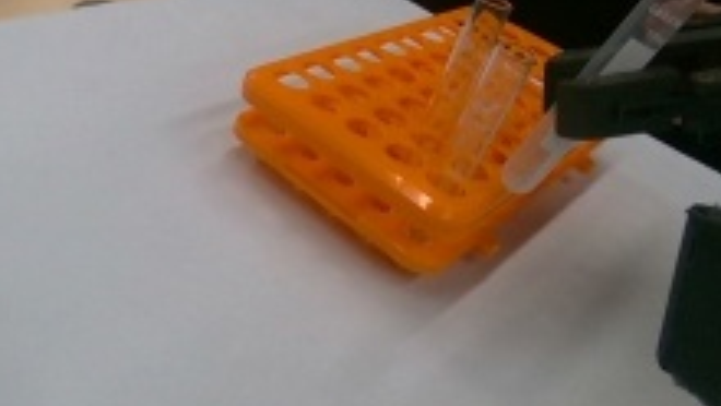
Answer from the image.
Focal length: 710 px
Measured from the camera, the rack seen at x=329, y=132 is 12.5 inches away.
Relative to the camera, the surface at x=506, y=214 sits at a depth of 14.6 inches.
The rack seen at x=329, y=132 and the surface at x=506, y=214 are 4.2 inches apart.
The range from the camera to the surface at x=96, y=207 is 11.6 inches.
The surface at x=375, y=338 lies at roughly 11.6 inches from the camera.
